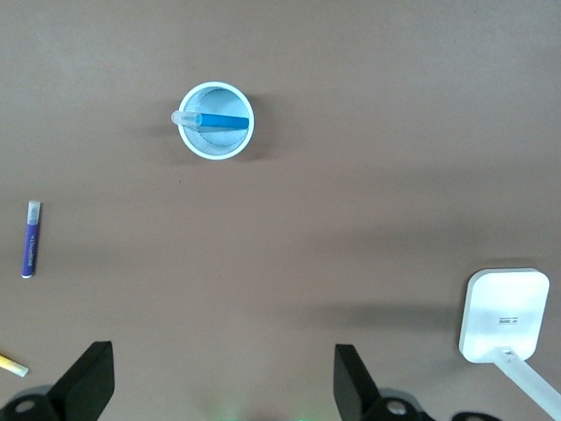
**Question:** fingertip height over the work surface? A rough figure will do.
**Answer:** I'd estimate 41 cm.

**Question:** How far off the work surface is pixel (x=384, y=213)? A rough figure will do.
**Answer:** Its height is 0 cm.

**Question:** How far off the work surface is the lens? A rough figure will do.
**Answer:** It's 55 cm up.

